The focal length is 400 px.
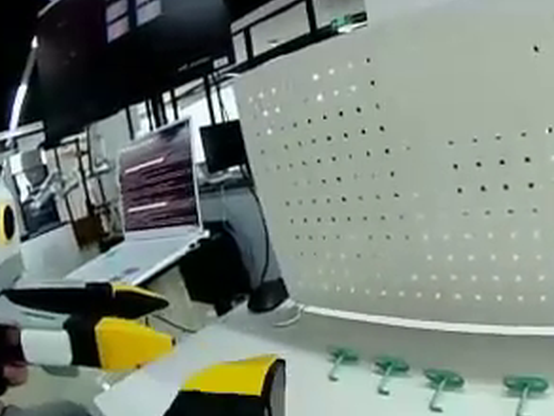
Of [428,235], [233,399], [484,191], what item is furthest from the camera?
[428,235]

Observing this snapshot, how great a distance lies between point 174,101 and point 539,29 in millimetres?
6531

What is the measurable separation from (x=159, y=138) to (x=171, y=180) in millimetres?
106

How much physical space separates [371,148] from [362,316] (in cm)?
24.7

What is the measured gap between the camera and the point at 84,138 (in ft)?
13.92

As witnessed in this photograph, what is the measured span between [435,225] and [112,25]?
2.560 ft

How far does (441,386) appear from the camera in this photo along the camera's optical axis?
343 mm

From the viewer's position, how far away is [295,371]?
0.47 meters

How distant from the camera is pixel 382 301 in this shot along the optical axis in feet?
1.65

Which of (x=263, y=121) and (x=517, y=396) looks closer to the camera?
(x=517, y=396)

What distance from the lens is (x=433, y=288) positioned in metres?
0.44

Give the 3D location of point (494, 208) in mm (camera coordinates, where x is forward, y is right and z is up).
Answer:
(355, 214, -3)

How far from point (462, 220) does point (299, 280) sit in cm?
29.4

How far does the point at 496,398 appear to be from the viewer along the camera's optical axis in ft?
1.00

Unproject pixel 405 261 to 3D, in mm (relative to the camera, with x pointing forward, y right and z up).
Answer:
(457, 151, -66)

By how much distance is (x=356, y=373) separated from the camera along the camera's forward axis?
0.43 m

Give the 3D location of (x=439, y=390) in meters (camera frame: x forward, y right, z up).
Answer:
(0.341, 0.145, -0.183)

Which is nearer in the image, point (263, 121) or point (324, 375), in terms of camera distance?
point (324, 375)

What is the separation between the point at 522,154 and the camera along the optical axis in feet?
1.04

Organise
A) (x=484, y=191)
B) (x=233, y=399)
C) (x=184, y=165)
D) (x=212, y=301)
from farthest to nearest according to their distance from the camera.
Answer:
(x=212, y=301) → (x=184, y=165) → (x=484, y=191) → (x=233, y=399)

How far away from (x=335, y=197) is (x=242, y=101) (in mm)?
206

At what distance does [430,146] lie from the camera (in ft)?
1.26

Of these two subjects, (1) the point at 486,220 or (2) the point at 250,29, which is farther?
(2) the point at 250,29
